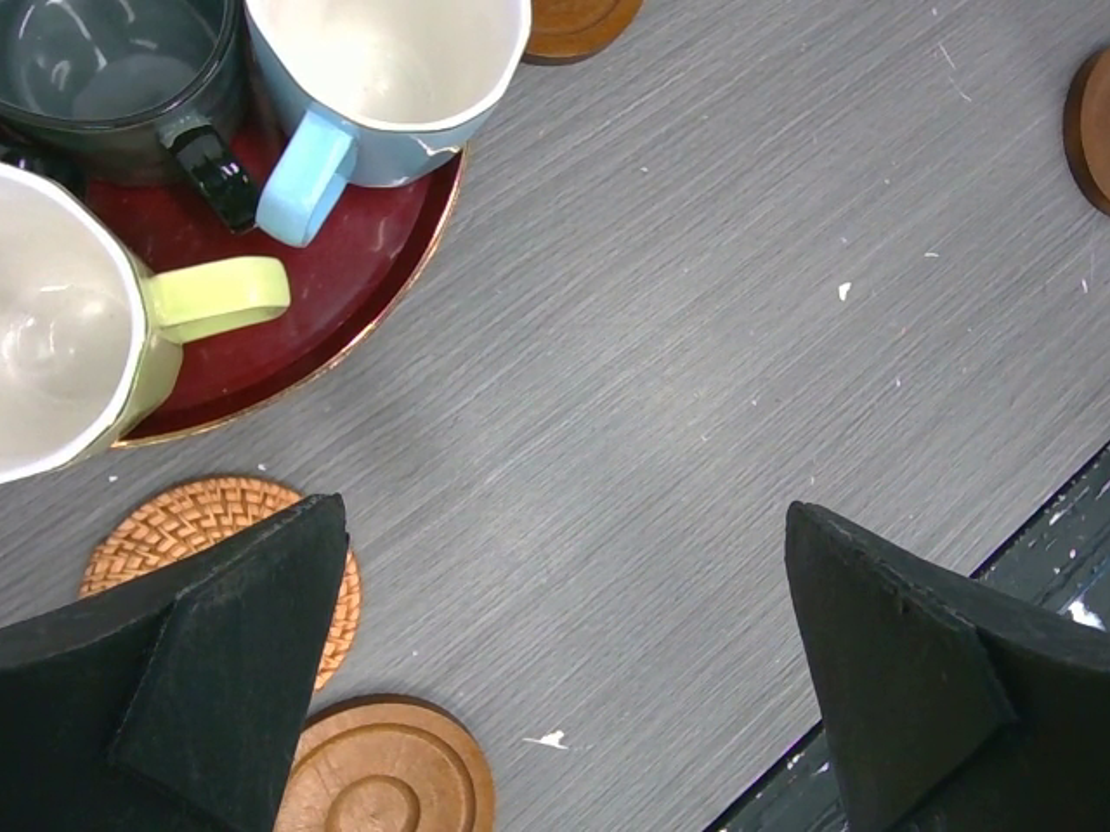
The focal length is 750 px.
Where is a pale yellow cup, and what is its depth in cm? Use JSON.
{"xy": [16, 330], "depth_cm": 27.1}
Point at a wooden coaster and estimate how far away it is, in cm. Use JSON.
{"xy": [215, 507], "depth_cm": 30.8}
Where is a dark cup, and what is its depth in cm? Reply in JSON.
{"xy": [108, 77], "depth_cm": 28.6}
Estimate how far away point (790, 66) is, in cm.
39.2
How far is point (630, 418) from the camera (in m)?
0.372
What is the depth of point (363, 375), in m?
0.329
